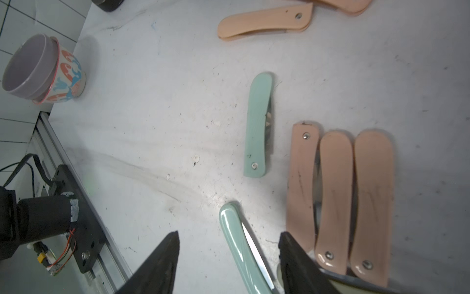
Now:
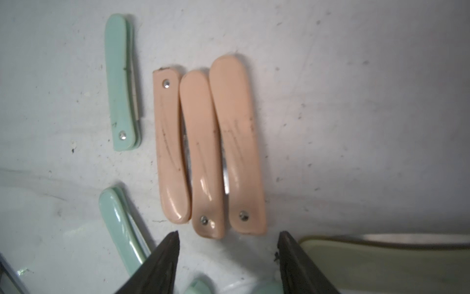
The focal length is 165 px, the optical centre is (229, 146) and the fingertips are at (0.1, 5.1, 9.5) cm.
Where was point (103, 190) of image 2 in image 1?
[222, 203]
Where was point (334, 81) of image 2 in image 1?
out of view
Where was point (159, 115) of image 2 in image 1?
[296, 159]
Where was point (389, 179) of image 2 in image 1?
out of view
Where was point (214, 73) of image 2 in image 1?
[361, 143]
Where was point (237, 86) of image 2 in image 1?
[386, 158]
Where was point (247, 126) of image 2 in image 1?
[388, 194]
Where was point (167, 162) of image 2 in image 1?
[299, 198]
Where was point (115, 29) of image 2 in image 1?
[262, 83]
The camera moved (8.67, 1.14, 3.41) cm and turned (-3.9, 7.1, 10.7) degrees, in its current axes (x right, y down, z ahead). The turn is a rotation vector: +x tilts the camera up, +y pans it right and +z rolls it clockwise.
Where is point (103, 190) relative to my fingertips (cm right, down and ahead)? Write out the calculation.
Match in image 1: (222, 203)
Lens distortion: small
With the camera's turn undone = (222, 203) rotated by (3.9, -7.1, -10.7) degrees = (211, 193)
Disparity in x = 211 - 103 = 108 px
Pixels from centre = 211 - 229 = -18 px
Depth = (focal length * move right - pixels from centre * move ahead) / disparity = (165 * 8.67 - (-18) * 3.41) / 108 = (1430.55 - (-61.38)) / 108 = 1491.93 / 108 = 13.8 cm
Right of the camera ~ -10.5 cm
Down from the camera ~ 3.4 cm
Offset = (right, down, depth) - fingertips = (-10.5, 3.4, 13.8) - (0.1, 5.1, 9.5) = (-10.6, -1.7, 4.3) cm
If I closed now, would that point be between the fingertips? no
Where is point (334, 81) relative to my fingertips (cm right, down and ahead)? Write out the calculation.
Match in image 1: out of view, so can't triangulate
Estimated depth ~ 8.7 cm
Right of the camera ~ 5.6 cm
Down from the camera ~ -3.2 cm
Offset = (right, down, depth) - fingertips = (5.6, -3.2, 8.7) - (0.1, 5.1, 9.5) = (5.5, -8.3, -0.8) cm
If I closed now, would that point be between the fingertips? no
